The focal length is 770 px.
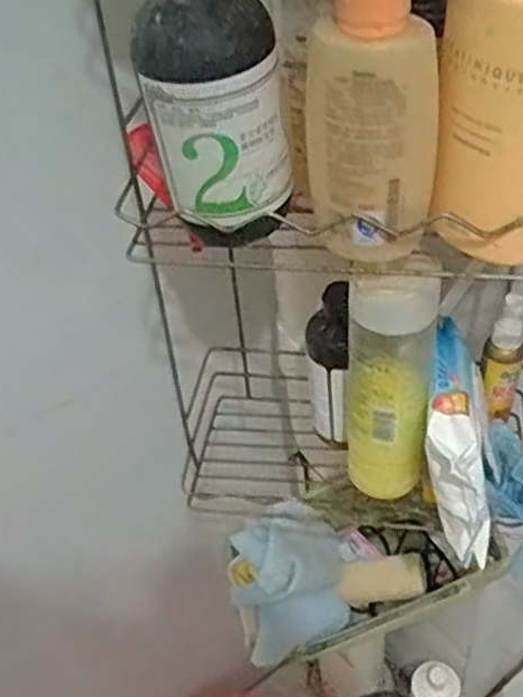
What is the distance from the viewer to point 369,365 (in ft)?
1.691

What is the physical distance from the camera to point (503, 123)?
36.8 centimetres

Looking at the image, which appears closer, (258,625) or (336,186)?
(336,186)

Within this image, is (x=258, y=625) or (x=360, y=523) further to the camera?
(x=360, y=523)

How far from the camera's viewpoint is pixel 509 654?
141.3 cm

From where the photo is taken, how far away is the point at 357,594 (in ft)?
2.702

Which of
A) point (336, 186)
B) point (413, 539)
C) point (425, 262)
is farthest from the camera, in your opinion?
point (413, 539)

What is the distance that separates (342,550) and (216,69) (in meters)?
0.628

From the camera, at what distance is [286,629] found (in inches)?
29.24

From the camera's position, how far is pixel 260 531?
0.776 metres

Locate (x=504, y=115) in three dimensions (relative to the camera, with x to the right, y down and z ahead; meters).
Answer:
(0.116, -0.111, 0.364)

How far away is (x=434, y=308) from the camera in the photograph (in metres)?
0.487

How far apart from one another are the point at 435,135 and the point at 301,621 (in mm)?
524

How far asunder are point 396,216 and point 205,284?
0.419 metres

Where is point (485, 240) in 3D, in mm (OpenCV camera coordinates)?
(121, -58, 410)

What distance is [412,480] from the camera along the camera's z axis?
587 mm

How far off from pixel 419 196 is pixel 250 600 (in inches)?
18.35

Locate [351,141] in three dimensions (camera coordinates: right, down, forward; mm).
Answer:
(45, -103, 385)

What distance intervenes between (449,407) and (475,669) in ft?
3.283

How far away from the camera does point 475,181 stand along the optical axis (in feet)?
1.301

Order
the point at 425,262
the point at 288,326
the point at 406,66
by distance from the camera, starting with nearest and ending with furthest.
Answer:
the point at 406,66
the point at 425,262
the point at 288,326

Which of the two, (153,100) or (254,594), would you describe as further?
(254,594)

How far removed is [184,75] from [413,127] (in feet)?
0.375
